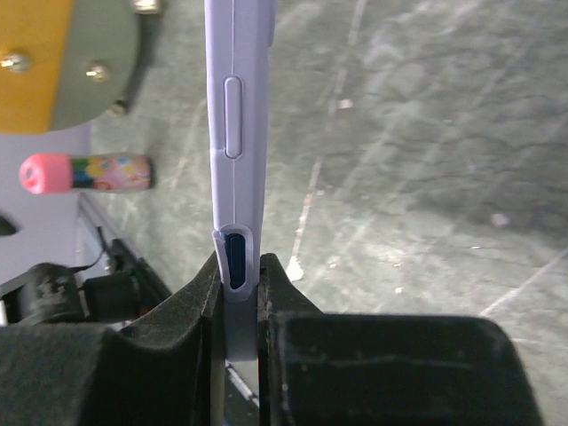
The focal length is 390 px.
Please tell me the depth of the spot at x=351, y=294 as seen from the camera.
Answer:
Around 253 millimeters.
please estimate depth for the case at x=238, y=107
Answer:
Around 82 millimeters.
The spot at x=58, y=92 — depth?
Answer:
Around 412 millimeters.
